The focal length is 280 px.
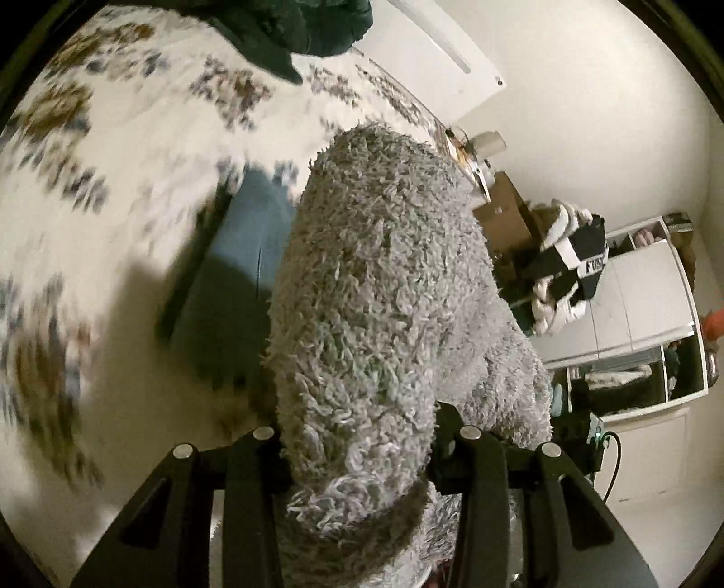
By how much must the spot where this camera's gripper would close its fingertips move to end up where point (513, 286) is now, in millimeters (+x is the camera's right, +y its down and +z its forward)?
(965, -166, 1488)

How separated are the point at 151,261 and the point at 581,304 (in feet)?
6.11

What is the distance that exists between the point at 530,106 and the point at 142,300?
1828mm

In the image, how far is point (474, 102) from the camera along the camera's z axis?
1.12m

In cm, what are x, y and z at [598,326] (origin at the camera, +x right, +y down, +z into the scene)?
(185.0, 15.2, 161.8)

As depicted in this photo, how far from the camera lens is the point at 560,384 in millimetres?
1736

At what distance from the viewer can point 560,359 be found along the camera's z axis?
5.884 ft

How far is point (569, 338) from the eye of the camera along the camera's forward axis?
177.9 cm

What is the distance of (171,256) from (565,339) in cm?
241.6

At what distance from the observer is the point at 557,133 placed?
43.63 inches

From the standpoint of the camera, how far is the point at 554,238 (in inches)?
50.44

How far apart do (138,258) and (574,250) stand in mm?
1773

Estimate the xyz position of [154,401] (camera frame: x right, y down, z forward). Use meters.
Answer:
(-0.230, 0.103, 0.224)

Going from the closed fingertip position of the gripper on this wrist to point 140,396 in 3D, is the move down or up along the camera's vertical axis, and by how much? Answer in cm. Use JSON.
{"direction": "down", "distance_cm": 6.3}

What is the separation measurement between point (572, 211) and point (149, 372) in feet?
6.14

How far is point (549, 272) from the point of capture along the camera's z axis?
1.28m

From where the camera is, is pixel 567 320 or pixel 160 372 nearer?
pixel 160 372

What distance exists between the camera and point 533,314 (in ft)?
4.71

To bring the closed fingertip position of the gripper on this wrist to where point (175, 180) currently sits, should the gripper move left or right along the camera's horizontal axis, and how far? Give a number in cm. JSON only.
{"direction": "left", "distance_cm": 29.7}

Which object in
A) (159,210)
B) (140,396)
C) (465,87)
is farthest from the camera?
(465,87)

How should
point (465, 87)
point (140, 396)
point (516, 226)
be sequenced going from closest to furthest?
1. point (140, 396)
2. point (465, 87)
3. point (516, 226)

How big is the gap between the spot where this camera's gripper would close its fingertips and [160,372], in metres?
0.26

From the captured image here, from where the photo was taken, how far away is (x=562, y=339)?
5.948 ft

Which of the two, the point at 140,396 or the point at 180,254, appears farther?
the point at 180,254

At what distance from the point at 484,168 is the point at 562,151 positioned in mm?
570

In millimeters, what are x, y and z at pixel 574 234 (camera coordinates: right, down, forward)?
(1182, -411, 1199)

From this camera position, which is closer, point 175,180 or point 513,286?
point 175,180
